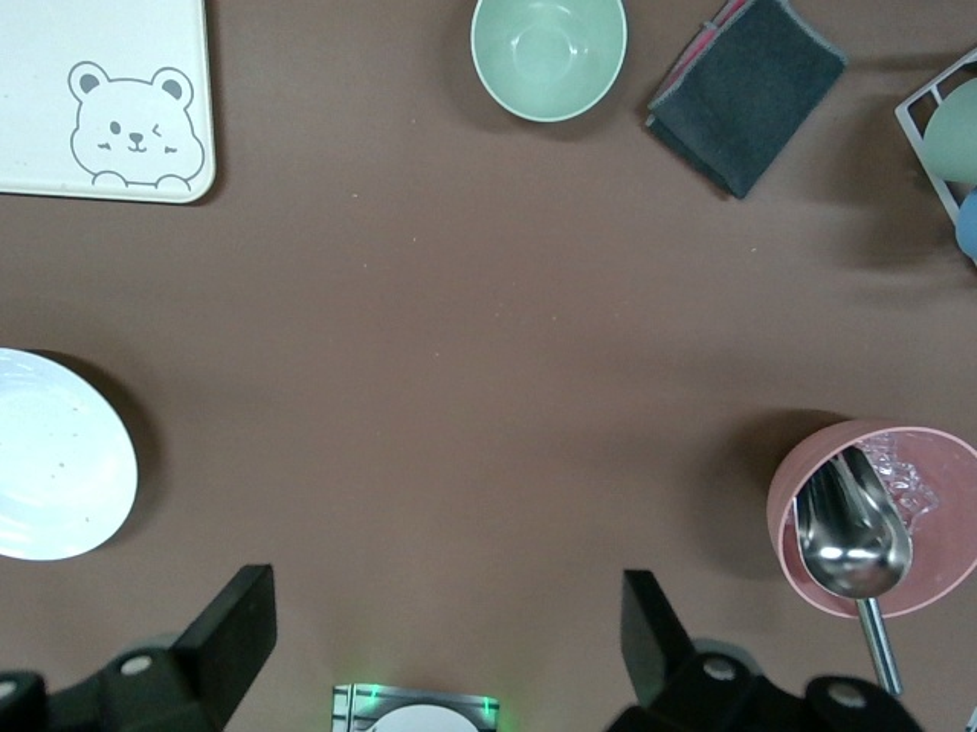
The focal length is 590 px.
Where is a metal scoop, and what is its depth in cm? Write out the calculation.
Pixel: (852, 537)
Edge pixels: (834, 594), (912, 548)
Apparent size = √((912 − 834)² + (594 − 548)²) = 91 px
Actual size ≈ 8.2 cm
Depth = focal length × actual size ÷ apparent size = 590 × 8.2 ÷ 91 = 53.2 cm
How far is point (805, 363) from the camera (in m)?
0.582
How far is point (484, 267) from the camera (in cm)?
55.4
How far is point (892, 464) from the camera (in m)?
0.582
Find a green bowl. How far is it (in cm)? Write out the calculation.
Pixel: (547, 57)
Edge pixels: (475, 61), (622, 61)
Apparent size = 622 − 475 = 147 px
Actual size ≈ 11.7 cm
Depth = focal length × actual size ÷ apparent size = 590 × 11.7 ÷ 147 = 47.0 cm
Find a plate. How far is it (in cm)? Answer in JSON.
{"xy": [69, 476], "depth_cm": 60.4}
